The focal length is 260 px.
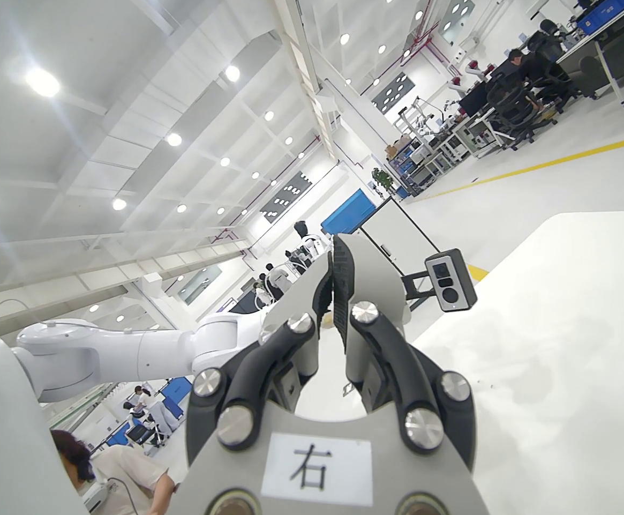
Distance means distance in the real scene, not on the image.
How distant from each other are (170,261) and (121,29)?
14.344ft

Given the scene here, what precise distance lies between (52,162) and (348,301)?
4443 mm

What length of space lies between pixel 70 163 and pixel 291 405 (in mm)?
4507

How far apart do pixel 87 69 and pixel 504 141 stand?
5660 millimetres

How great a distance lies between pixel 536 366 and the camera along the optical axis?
292mm

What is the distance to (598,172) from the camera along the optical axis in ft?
5.415

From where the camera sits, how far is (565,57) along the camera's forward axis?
247.6 cm

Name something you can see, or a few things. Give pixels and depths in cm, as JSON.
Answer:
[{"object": "tabletop", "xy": [564, 329], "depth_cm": 29.6}]

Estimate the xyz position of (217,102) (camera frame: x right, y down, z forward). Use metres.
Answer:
(-1.415, -2.366, 3.805)

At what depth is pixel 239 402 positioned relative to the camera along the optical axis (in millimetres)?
64

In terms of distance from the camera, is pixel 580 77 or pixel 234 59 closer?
pixel 580 77

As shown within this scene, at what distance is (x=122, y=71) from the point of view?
276.1 centimetres

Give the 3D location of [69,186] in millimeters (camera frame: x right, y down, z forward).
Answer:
(-3131, -915, 3192)

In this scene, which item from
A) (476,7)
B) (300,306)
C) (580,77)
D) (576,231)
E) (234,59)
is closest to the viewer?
(300,306)

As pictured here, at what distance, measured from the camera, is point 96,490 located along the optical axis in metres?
0.985

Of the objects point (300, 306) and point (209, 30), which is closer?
point (300, 306)

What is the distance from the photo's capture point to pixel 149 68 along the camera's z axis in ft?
9.358

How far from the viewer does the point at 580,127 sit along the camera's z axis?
2.402 meters
